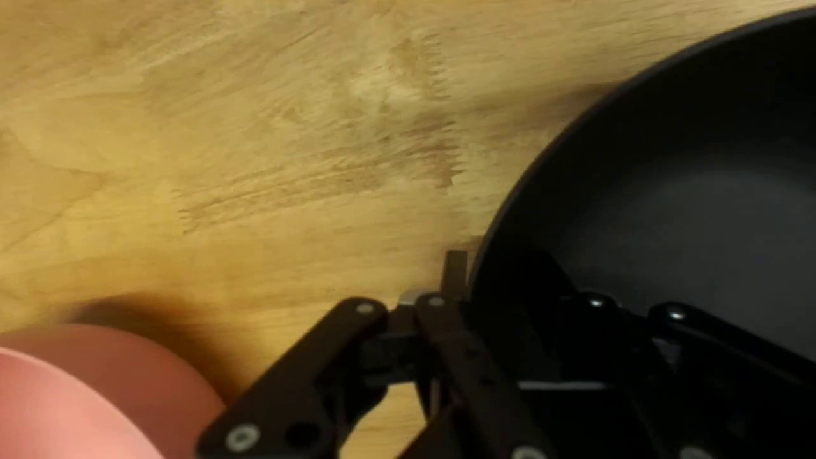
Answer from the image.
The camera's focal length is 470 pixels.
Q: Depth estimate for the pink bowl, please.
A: 25.9 centimeters.
